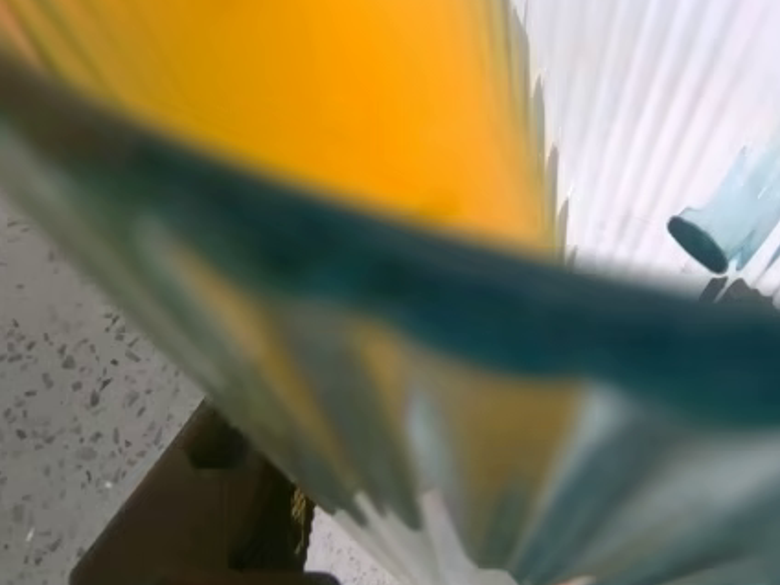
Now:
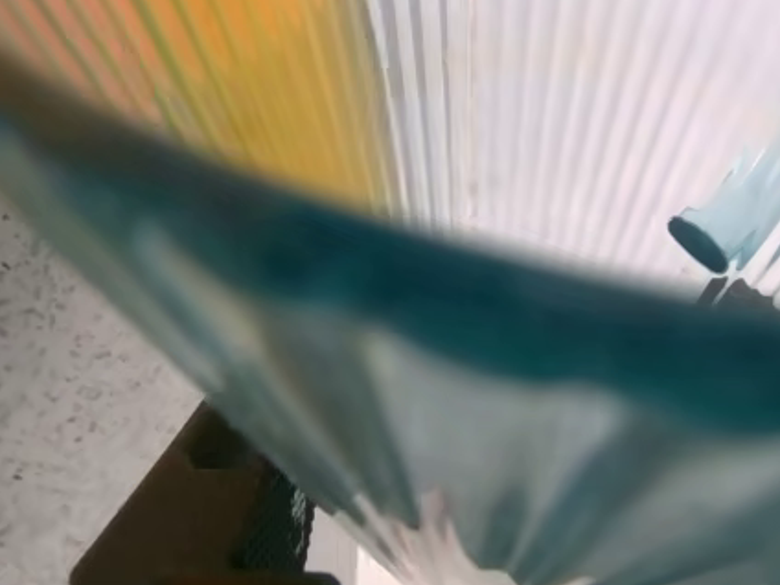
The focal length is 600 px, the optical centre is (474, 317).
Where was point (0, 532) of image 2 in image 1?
hidden
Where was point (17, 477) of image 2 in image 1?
hidden
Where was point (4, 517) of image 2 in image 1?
hidden
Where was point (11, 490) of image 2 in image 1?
hidden
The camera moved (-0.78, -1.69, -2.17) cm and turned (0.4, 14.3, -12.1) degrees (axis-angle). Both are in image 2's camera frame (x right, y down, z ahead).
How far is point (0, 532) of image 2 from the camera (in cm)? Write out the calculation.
Match in image 1: hidden, so can't triangulate
Depth by eye ≈ 19.0 cm
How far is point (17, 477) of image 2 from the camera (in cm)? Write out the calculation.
Match in image 1: hidden, so can't triangulate
Depth by eye ≈ 18.9 cm
